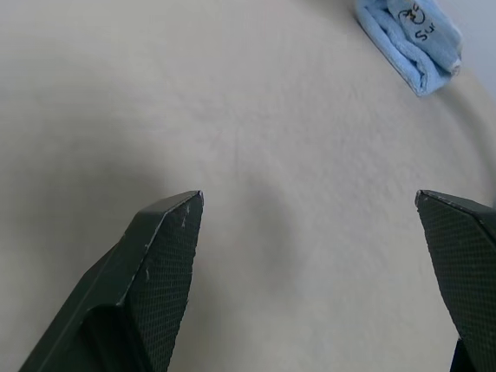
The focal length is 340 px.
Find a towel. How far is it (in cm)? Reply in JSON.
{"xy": [403, 21], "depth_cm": 37.7}
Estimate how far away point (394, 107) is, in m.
0.33
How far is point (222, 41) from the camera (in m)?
0.23
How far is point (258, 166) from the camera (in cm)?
17.8
